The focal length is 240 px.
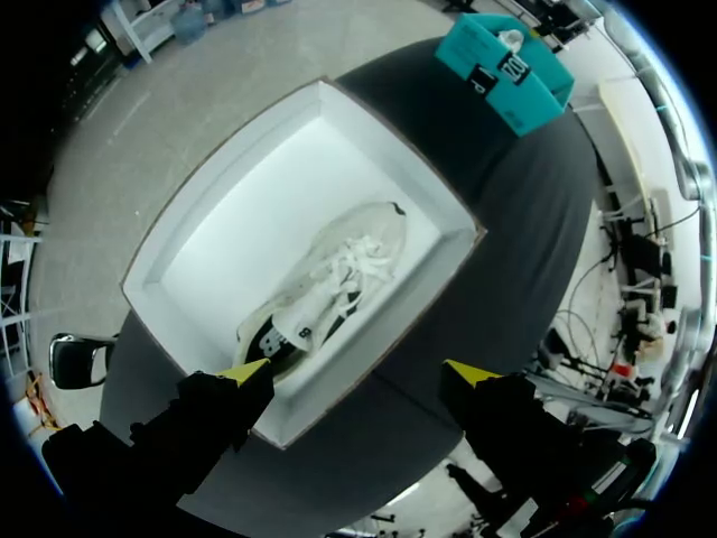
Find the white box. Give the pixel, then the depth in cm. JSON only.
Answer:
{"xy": [225, 224], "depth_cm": 29.8}

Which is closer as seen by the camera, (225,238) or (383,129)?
(383,129)

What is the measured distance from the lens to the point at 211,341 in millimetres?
297

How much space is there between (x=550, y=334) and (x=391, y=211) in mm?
1339

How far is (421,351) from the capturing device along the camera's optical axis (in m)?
0.363

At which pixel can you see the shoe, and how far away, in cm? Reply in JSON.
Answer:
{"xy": [331, 286], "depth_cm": 23.9}

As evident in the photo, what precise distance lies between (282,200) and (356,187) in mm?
109

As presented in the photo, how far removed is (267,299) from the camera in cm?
31.4

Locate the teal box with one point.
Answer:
(510, 73)

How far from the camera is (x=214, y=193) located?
0.265 meters

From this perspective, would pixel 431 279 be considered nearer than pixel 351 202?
Yes

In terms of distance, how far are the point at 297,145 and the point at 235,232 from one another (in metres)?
0.160

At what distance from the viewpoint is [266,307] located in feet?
0.752

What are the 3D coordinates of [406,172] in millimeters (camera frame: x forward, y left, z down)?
(296, -64, -139)

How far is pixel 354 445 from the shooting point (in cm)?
34.8

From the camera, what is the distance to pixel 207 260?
0.965 feet

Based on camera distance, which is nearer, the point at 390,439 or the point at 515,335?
the point at 390,439

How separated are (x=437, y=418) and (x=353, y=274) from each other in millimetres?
346

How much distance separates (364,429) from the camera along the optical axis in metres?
0.350

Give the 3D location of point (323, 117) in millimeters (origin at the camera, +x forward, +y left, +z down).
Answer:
(315, 57, -252)
